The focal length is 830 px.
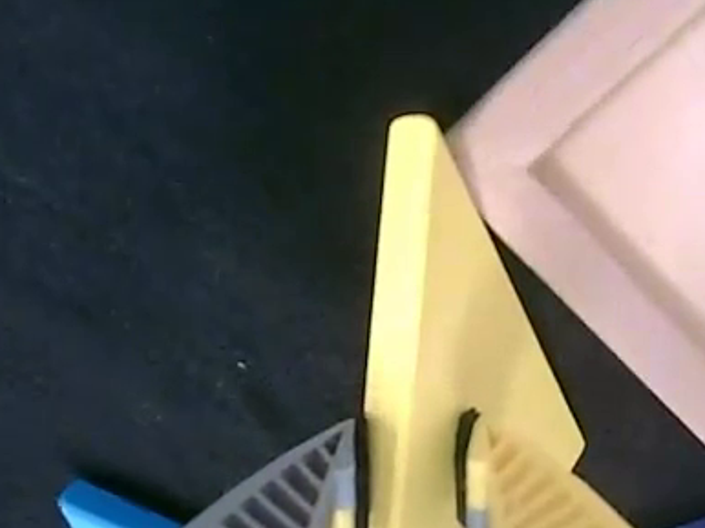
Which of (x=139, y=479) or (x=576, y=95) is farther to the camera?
(x=139, y=479)

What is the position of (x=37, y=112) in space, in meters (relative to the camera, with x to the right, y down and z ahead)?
(-0.035, -0.017, 0.099)

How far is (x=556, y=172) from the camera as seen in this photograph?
9.8 centimetres

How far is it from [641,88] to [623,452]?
60 mm

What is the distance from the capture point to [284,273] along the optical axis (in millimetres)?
109

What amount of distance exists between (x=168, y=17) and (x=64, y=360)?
1.91 inches

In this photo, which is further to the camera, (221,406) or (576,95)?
(221,406)

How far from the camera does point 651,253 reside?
102mm

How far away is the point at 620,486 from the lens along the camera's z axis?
0.129m

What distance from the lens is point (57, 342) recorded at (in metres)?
0.114

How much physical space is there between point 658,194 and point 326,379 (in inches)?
1.98

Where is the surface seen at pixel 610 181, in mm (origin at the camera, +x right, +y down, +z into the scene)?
(31, -10, 98)

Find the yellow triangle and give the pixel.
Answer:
[446,284]

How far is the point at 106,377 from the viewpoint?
0.116 metres

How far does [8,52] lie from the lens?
0.314 feet

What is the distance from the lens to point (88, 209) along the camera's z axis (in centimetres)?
10.4
